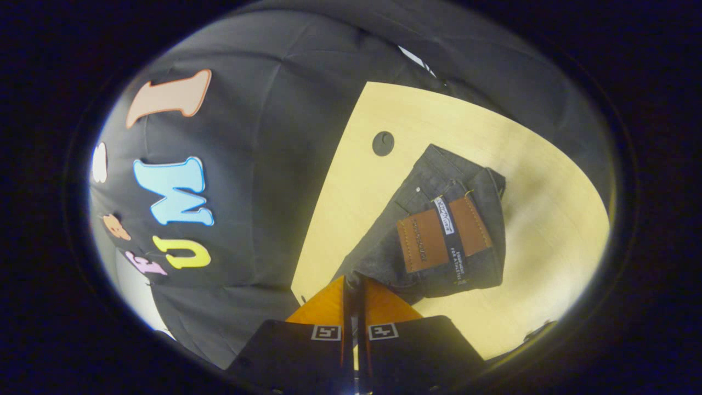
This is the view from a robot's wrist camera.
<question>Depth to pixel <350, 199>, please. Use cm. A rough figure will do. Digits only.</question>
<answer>44</answer>
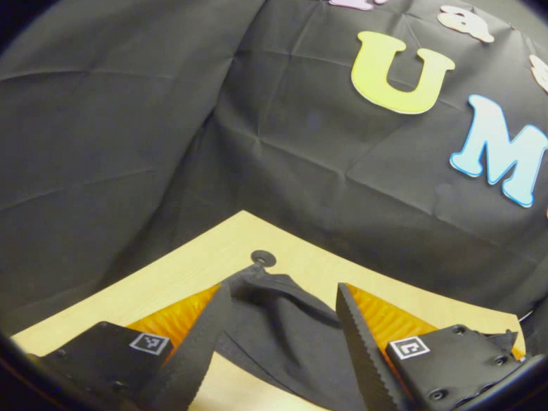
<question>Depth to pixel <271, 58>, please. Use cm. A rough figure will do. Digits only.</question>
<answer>79</answer>
